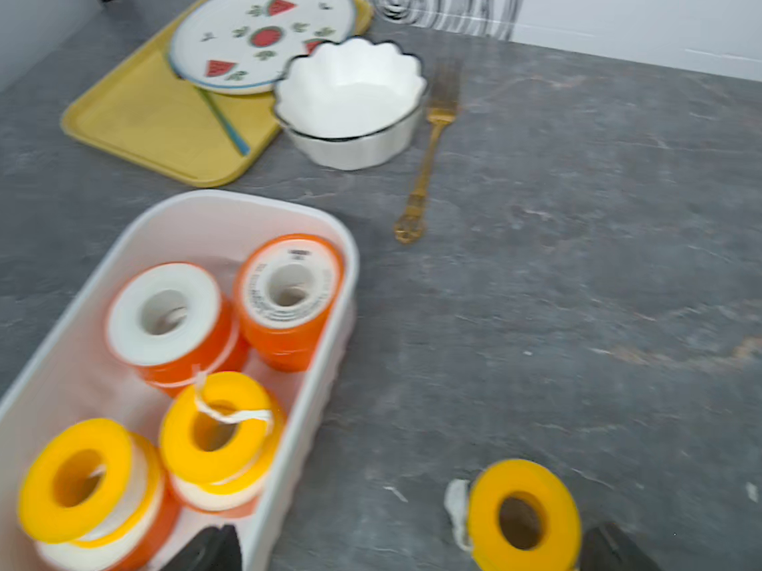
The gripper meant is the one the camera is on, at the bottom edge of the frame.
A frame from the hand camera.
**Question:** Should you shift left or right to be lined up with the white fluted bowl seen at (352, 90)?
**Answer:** Aligning the TCP with the white fluted bowl seen at (352, 90) requires a shift to the left.

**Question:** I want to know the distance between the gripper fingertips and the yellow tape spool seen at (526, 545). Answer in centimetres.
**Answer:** From the end effector fingertips to the yellow tape spool seen at (526, 545) it is 18.8 cm.

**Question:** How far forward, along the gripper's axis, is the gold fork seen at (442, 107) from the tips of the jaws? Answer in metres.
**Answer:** The along-axis distance from the fingertips to the gold fork seen at (442, 107) works out to 0.411 m.

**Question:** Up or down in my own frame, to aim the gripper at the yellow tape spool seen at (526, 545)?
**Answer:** To aim directly at the yellow tape spool seen at (526, 545), the end effector must shift, in its own frame, down.

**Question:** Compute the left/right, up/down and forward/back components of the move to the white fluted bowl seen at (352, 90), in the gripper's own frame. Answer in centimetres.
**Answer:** Using the gripper's own axes, the move from the fingertips to the white fluted bowl seen at (352, 90) is 6.1 cm left, 5.4 cm up and 43.0 cm forward.

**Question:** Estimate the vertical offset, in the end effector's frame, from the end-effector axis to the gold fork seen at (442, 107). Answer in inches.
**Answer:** The up/down offset of the gold fork seen at (442, 107) from the tool axis, in the end effector's frame, is 1.6 in up.

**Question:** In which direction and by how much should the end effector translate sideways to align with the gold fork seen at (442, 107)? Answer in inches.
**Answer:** The side-to-side move that centers the gripper on the gold fork seen at (442, 107) is 1.2 in right.

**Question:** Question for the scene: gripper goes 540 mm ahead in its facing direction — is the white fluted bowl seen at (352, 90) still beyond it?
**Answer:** No.

